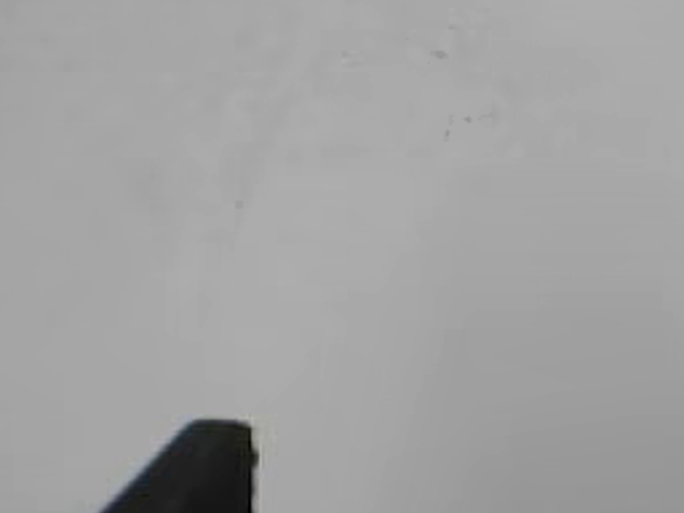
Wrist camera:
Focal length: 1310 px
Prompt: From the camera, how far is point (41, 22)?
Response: roughly 48.4 centimeters

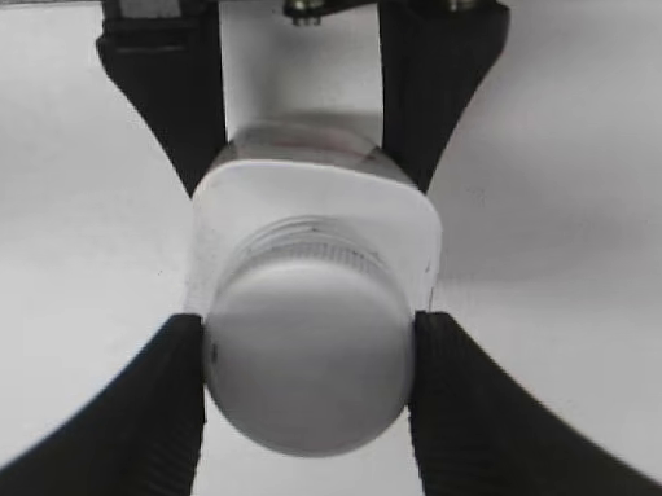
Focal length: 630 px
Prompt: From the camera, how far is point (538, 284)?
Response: roughly 24.6 centimeters

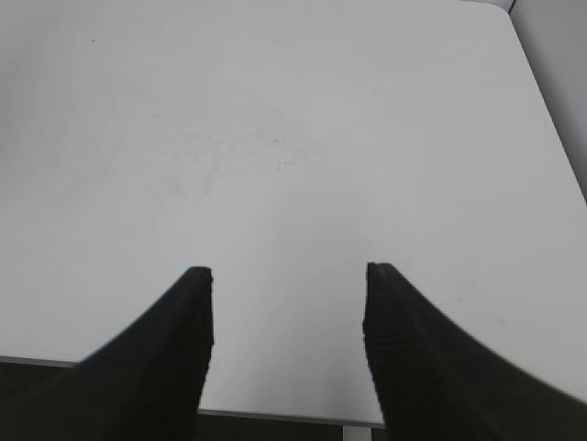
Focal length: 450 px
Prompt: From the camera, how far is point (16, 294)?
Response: roughly 35.4 centimeters

